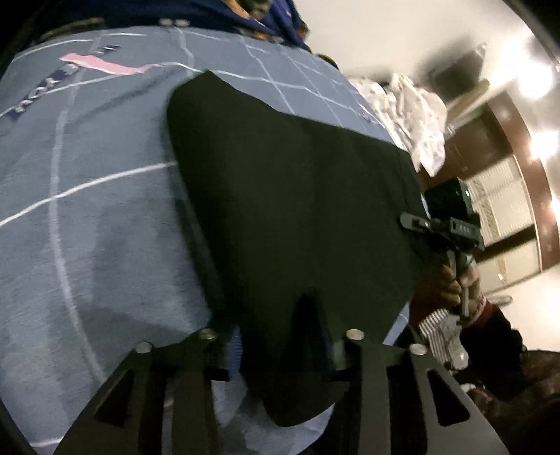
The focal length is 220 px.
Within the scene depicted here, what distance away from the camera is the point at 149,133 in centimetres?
11.7

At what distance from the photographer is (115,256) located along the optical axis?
0.087 metres

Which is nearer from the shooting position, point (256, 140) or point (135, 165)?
point (135, 165)

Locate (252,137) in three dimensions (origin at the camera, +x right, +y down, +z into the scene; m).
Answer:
(-0.021, -0.074, 0.148)

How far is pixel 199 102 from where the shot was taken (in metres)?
0.127

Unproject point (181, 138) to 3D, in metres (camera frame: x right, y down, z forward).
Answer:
(-0.066, -0.066, 0.123)

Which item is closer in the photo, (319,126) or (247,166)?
(247,166)

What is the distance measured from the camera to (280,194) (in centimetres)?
14.4

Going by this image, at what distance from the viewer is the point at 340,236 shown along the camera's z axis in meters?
0.174

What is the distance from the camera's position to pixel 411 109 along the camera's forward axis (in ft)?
2.537

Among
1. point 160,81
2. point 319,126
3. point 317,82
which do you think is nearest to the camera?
point 160,81

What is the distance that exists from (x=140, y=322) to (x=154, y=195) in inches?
2.83

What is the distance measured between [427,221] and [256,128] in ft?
0.714

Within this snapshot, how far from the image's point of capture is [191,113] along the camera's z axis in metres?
0.122

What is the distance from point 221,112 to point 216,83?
0.046 metres

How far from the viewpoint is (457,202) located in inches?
9.18

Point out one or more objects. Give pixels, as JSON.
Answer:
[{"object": "grey-blue checked bedspread", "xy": [88, 210]}]

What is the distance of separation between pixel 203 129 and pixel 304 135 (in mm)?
102
